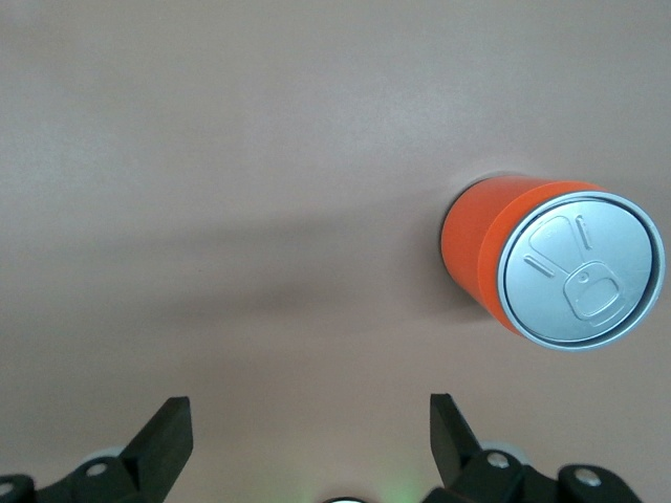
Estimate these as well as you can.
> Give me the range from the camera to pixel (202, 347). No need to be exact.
25 inches.
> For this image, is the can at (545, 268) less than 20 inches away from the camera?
Yes.
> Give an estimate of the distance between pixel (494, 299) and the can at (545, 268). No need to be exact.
2 inches.
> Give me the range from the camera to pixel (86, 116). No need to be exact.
22 inches.
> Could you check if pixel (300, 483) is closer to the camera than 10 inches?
No.
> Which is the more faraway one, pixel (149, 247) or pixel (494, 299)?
Pixel (149, 247).
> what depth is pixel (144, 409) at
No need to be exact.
26 inches.
